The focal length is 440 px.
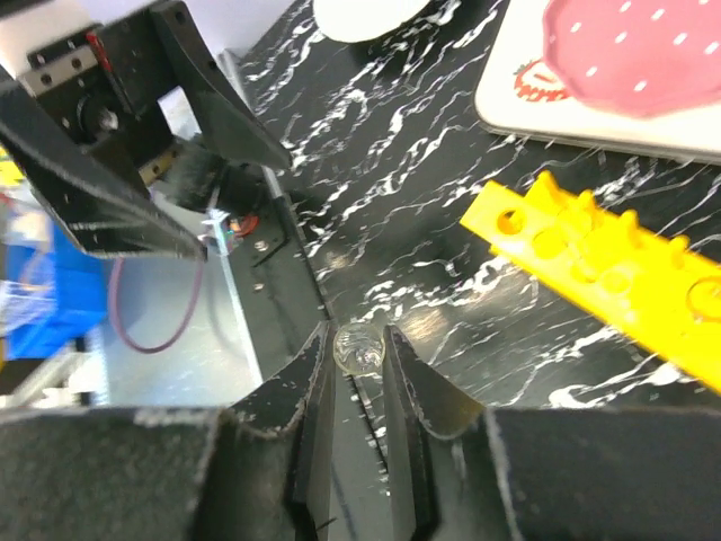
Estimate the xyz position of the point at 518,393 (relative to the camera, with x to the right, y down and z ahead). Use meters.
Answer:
(0.134, 0.104, 0.385)

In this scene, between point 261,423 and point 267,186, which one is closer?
point 261,423

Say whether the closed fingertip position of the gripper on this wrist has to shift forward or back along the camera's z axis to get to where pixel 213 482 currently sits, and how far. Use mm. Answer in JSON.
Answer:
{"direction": "back", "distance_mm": 116}

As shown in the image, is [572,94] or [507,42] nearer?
[572,94]

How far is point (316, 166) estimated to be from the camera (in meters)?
0.575

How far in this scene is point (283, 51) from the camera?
2.170 feet

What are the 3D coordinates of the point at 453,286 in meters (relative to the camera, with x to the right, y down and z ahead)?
(0.088, 0.011, 0.438)

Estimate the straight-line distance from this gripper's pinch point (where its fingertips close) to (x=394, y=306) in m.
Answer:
0.323

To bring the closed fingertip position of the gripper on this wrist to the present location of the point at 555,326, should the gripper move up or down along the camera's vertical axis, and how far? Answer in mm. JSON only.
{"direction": "down", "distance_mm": 25}

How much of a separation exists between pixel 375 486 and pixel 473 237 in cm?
26.7

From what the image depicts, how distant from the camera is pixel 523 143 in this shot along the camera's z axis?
0.427m

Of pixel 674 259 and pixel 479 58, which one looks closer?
pixel 674 259

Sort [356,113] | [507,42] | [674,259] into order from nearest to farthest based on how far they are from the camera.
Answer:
[674,259], [507,42], [356,113]

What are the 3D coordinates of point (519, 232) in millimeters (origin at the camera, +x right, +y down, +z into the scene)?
(113, -31, 322)

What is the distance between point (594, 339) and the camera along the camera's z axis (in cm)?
36.1

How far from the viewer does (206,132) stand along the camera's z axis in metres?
0.316

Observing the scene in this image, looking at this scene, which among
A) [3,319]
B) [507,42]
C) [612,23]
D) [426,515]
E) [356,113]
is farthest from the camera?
[3,319]

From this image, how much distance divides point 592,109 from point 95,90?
389 mm

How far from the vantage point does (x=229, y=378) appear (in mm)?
583

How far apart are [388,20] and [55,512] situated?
57.8cm

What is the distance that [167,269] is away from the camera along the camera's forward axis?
0.708 m

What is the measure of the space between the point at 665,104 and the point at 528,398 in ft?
0.872

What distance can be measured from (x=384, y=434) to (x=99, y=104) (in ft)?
1.211

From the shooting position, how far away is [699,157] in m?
0.334

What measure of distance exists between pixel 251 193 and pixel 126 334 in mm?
359

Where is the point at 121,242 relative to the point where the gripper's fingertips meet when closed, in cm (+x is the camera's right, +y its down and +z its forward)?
(-14.6, -3.9, 11.7)

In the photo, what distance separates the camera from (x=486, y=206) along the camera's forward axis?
338mm
